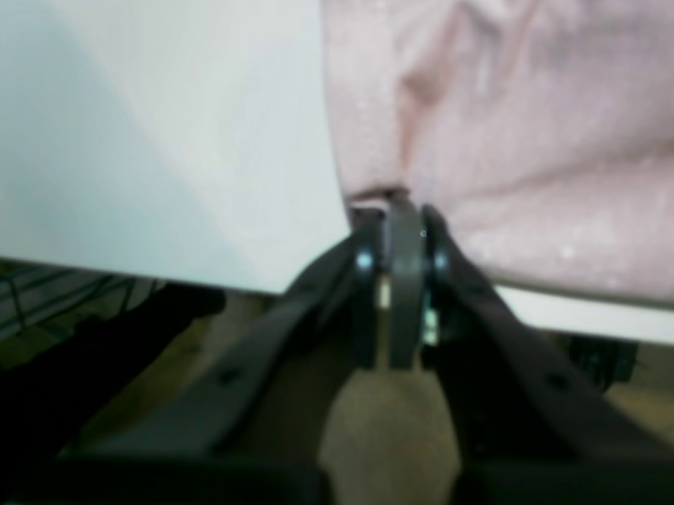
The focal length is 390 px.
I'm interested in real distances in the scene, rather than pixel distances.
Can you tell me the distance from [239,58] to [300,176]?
3.7cm

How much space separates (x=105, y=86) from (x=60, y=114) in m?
0.021

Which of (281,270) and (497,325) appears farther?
(281,270)

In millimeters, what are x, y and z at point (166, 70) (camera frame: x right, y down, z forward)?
(-50, -54, 125)

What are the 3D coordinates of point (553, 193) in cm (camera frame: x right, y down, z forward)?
(6.3, -1.7, 10.7)

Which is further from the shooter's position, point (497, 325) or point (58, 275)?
point (58, 275)

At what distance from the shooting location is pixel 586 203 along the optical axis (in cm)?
10.5

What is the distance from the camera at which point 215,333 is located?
1.113 metres

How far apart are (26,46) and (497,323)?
0.538ft

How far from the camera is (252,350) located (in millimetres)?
70

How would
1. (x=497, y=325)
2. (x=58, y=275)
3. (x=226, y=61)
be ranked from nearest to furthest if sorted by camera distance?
(x=497, y=325) → (x=226, y=61) → (x=58, y=275)

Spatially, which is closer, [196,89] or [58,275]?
[196,89]

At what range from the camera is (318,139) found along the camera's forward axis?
11.7 centimetres

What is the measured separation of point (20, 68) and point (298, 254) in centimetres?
10.8

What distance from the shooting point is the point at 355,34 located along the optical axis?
0.107 meters

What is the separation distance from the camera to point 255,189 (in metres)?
0.128

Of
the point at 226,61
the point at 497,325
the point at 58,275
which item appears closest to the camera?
the point at 497,325

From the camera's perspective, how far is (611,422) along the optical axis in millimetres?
49

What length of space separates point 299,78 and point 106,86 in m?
0.064

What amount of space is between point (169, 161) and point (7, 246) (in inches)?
3.25

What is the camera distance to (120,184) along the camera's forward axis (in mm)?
143

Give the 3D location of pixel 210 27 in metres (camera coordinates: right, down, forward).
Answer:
(-0.035, -0.064, 0.117)

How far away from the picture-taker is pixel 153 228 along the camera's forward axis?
14.4cm
